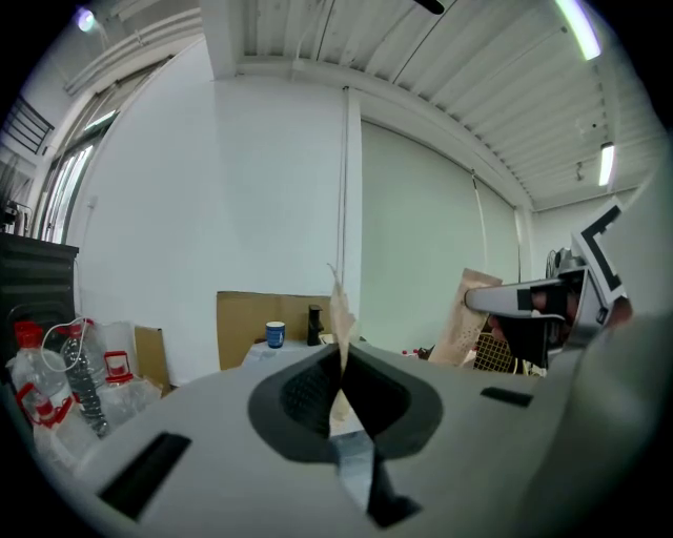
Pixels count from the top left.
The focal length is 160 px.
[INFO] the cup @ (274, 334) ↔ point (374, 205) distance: 1013 mm
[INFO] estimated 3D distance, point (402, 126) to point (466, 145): 933 mm
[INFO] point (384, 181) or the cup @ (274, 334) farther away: point (384, 181)
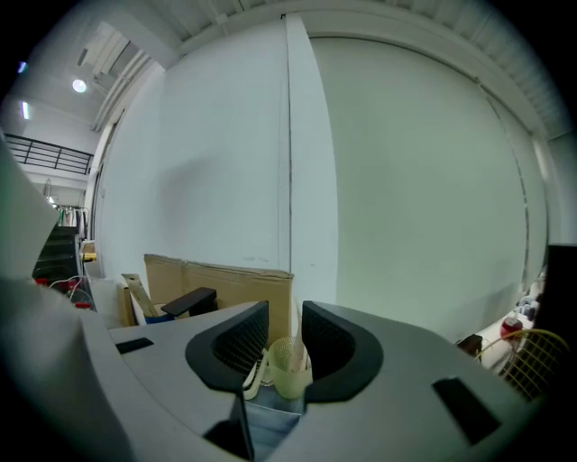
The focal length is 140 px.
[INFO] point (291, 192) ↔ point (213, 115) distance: 428 mm
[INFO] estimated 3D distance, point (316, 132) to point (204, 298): 408 mm
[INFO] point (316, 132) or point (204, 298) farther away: point (316, 132)
